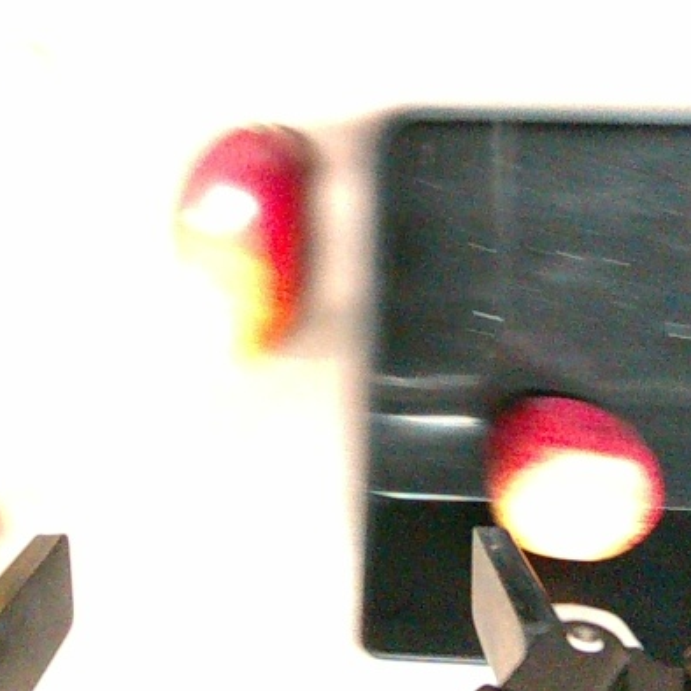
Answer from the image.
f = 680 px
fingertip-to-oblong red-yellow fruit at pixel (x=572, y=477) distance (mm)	199
